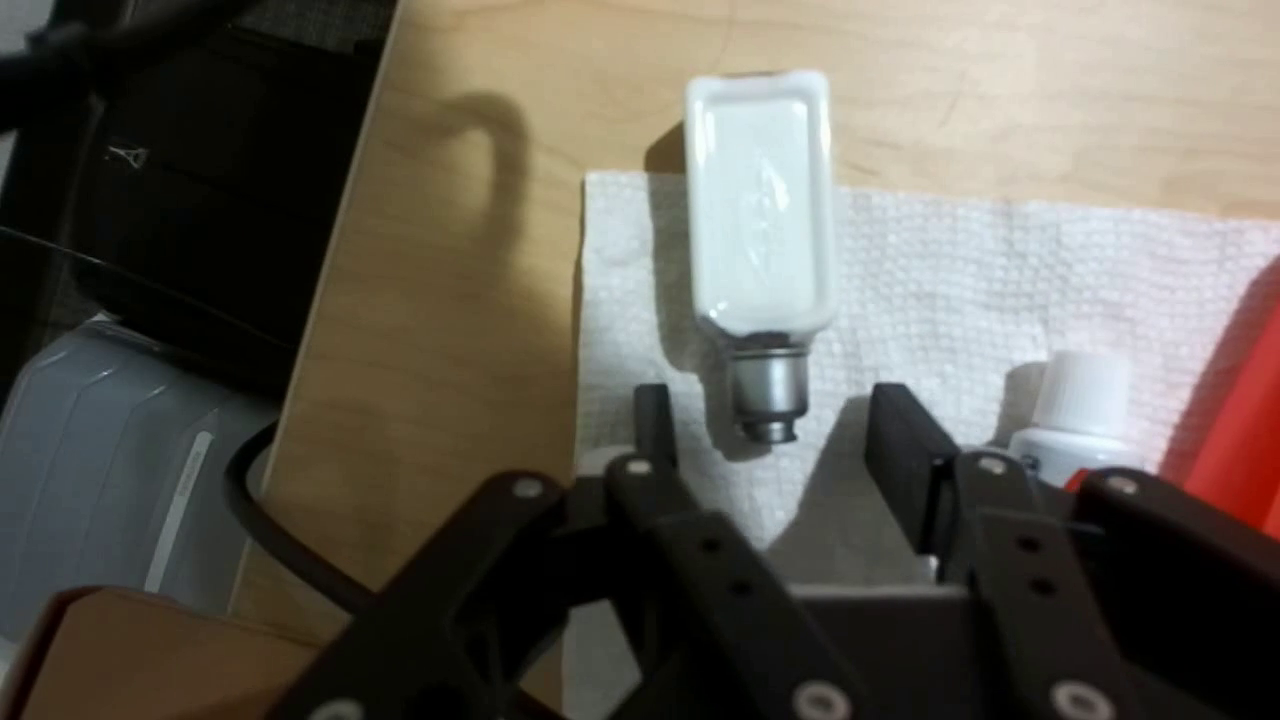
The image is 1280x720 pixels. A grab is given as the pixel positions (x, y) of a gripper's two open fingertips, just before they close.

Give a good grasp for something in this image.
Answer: [[287, 597], [332, 490]]

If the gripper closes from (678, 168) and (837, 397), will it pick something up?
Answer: No

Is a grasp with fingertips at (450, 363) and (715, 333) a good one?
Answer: No

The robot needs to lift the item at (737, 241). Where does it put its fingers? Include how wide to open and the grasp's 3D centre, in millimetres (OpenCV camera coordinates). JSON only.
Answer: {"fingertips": [[644, 276], [872, 259]], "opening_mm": 53, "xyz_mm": [26, -22, 172]}

